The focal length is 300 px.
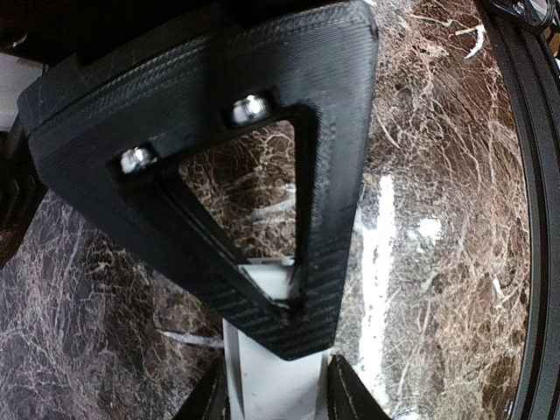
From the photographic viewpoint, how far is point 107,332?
4.39 inches

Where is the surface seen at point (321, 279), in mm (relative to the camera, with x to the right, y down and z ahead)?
(11, 15, 64)

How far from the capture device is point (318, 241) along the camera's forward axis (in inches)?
2.33

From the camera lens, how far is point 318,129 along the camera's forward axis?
4.7 cm

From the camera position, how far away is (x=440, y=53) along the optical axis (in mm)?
148

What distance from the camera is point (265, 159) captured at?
0.130 meters

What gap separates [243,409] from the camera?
8.4 centimetres

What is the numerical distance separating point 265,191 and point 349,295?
56mm

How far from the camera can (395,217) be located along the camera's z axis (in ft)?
0.407

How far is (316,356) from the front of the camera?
0.273 feet

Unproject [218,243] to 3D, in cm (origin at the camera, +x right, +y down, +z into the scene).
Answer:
(-1.4, 0.8, 7.5)

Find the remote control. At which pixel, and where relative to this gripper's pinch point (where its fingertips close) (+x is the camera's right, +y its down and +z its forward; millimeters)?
(267, 397), offset (-4, 5, -10)

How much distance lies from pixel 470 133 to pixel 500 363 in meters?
0.122

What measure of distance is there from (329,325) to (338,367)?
0.022m

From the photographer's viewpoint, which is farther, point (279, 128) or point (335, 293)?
point (279, 128)

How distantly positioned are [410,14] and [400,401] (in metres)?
0.224

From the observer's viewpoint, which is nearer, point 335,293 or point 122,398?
point 335,293

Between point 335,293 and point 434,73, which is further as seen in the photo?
point 434,73
